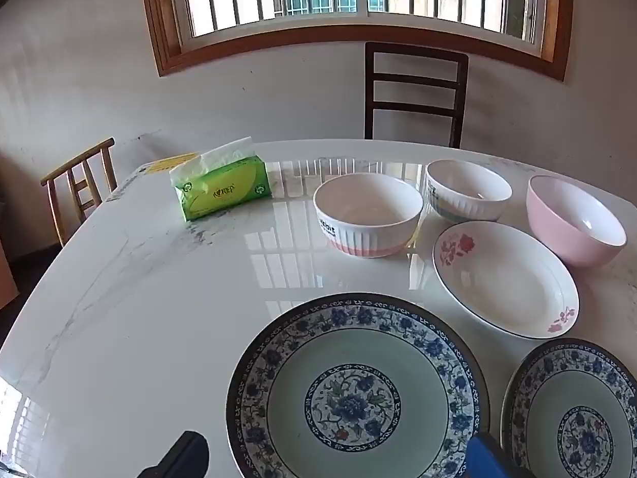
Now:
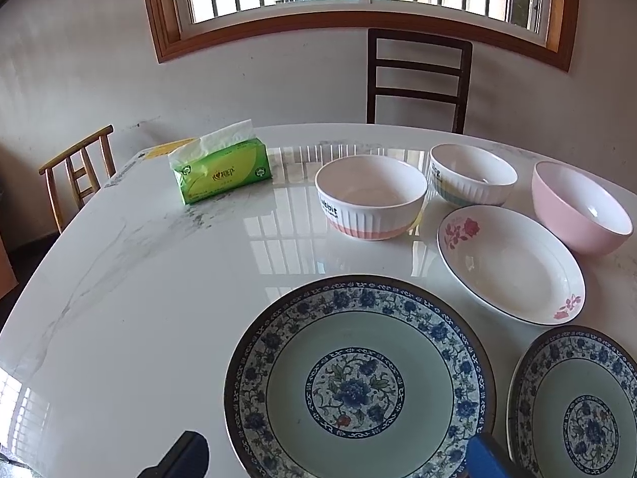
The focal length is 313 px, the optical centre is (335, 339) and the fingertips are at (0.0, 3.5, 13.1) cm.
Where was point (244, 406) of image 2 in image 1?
[246, 420]
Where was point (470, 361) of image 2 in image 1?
[465, 376]
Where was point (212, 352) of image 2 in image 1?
[213, 366]
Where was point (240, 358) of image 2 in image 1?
[242, 374]
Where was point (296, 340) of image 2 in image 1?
[295, 357]
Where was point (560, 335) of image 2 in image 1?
[554, 348]
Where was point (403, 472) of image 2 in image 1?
out of view
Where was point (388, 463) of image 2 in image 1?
[385, 475]
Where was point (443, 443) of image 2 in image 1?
[438, 456]
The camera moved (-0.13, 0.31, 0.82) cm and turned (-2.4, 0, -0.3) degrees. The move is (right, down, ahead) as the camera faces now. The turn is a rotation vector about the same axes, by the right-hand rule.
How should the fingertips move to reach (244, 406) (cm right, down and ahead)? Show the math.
Same point in image 1: (246, 420)
Lens distortion: small
Corrected for the turn = (246, 420) rotated by (2.4, 0, 0.3) degrees = (246, 406)
Parallax in x = 246 − 244 = 2 px, too small to triangulate
Depth by eye ≈ 21.8 cm
Right of the camera ≈ -6.6 cm
Down from the camera ≈ 4.8 cm
Offset = (right, down, depth) − fingertips = (-6.6, 4.8, 21.8) − (0.0, 3.5, 13.1) = (-6.6, 1.3, 8.7) cm
Between the fingers? no
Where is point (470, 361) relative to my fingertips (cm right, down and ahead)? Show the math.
Same point in image 1: (465, 376)
Lens distortion: small
Corrected for the turn = (465, 376) rotated by (2.4, 0, 0.3) degrees = (464, 363)
Parallax in x = 464 − 470 = -6 px, too small to triangulate
Depth by eye ≈ 22.7 cm
Right of the camera ≈ 10.5 cm
Down from the camera ≈ 1.7 cm
Offset = (right, down, depth) − fingertips = (10.5, 1.7, 22.7) − (0.0, 3.5, 13.1) = (10.5, -1.8, 9.6) cm
Between the fingers? no
